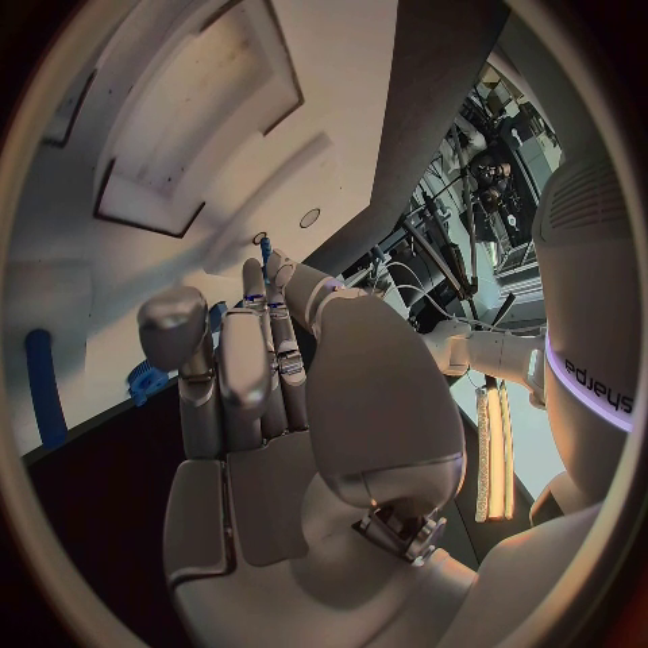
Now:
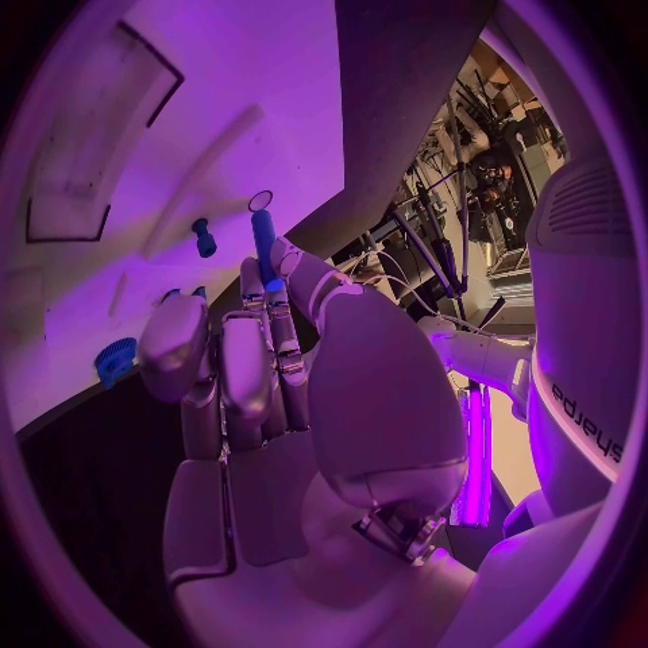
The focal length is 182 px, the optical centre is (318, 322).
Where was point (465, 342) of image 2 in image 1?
[480, 340]
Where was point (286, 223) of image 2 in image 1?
[320, 239]
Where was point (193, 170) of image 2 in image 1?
[267, 185]
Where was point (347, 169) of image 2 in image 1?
[374, 187]
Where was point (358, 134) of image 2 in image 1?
[387, 157]
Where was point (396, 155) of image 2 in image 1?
[412, 172]
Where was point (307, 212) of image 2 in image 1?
[337, 228]
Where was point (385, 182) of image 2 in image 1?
[400, 196]
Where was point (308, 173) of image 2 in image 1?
[346, 193]
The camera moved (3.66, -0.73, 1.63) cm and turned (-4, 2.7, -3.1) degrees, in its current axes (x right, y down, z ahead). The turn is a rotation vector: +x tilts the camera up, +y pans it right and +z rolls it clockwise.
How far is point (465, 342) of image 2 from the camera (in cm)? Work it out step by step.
In image 1: (480, 340)
Lens distortion: too large to triangulate
Estimated depth ≈ 35.7 cm
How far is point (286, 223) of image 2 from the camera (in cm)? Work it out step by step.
In image 1: (320, 239)
Lens distortion: too large to triangulate
Estimated depth ≈ 20.8 cm
